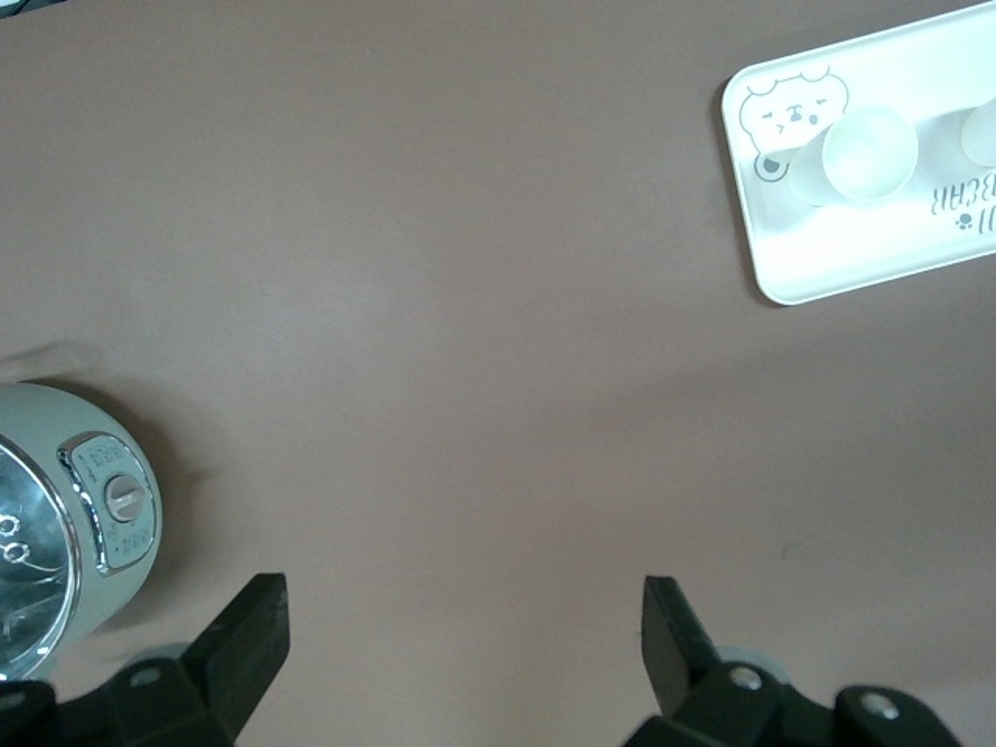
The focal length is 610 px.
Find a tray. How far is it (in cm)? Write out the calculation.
Location: (928, 69)
Opposite edges: (849, 40), (910, 272)
Size in the image = √((910 - 849)² + (272 - 40)²) = 240 px
Actual size ≈ 22.2 cm
Distance from the camera = focal length × actual size / size in the image = 610 × 22.2 / 240 = 56.4 cm
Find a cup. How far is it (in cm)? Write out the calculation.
Location: (862, 159)
Opposite edges: (829, 128), (882, 197)
Size in the image = √((882 - 829)² + (197 - 128)²) = 87 px
Actual size ≈ 7.1 cm
Distance from the camera = focal length × actual size / size in the image = 610 × 7.1 / 87 = 49.8 cm
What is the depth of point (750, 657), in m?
0.620
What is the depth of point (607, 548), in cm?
60.8
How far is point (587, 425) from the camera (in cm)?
59.2
